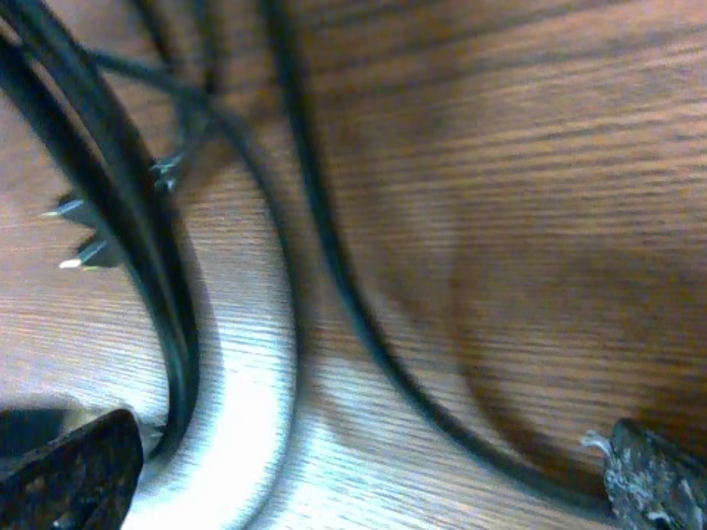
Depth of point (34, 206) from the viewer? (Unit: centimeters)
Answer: The camera is 23.6 centimeters from point (34, 206).
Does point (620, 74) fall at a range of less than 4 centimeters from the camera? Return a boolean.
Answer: False
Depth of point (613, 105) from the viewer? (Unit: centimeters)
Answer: 9.3 centimeters from the camera.
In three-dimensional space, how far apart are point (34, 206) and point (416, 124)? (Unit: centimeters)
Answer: Estimated: 20.5 centimeters.
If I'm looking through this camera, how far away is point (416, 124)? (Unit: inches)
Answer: About 4.6 inches from the camera.
